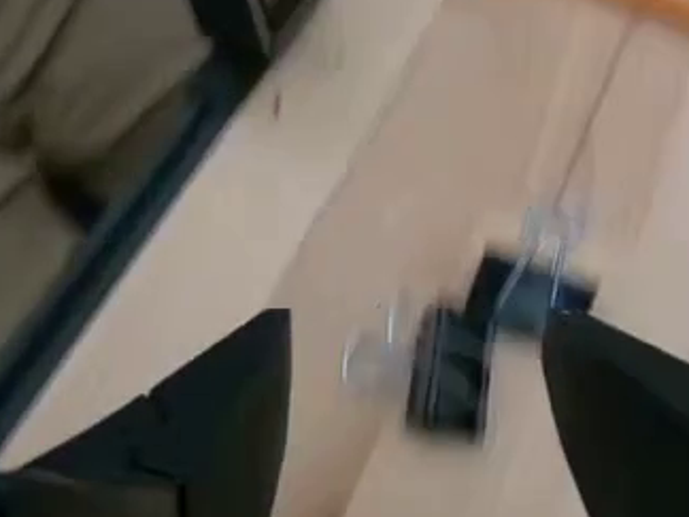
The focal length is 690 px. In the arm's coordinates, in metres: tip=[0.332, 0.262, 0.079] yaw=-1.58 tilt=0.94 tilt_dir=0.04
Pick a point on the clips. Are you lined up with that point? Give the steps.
Clips: pixel (468, 356)
Spot straight below the gripper: (414, 459)
Gap right in the image ≈ 0.016 m
Gap up in the image ≈ 0.024 m
Image right, in the arm's axes = (cos(yaw), sin(yaw)) = (cos(-1.58), sin(-1.58)) = (-0.009, -1.000)
Image up, in the arm's axes = (-sin(yaw), cos(yaw)) = (1.000, -0.009)
Move = gap right * image right + gap up * image up = 0.016 * (-0.009, -1.000) + 0.024 * (1.000, -0.009) = (0.024, -0.016) m
Target = tip + move = (0.332, 0.262) + (0.024, -0.016) = (0.356, 0.246) m
Distance to move = sqrt(0.024^2 + (-0.016)^2) = 0.029 m
Lined up (within 0.02 m)? 0.029 >= 0.02, so no
